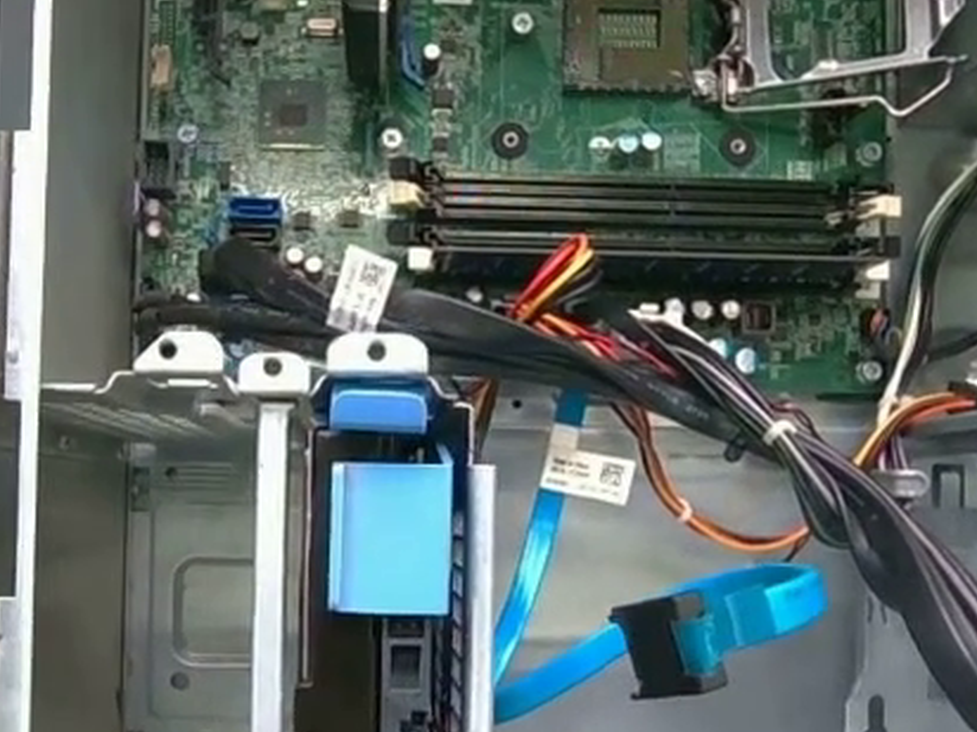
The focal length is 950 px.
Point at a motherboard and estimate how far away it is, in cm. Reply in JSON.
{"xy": [437, 84], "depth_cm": 30.7}
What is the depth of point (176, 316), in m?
0.263
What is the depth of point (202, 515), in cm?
31.7
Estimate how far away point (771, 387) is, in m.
0.305
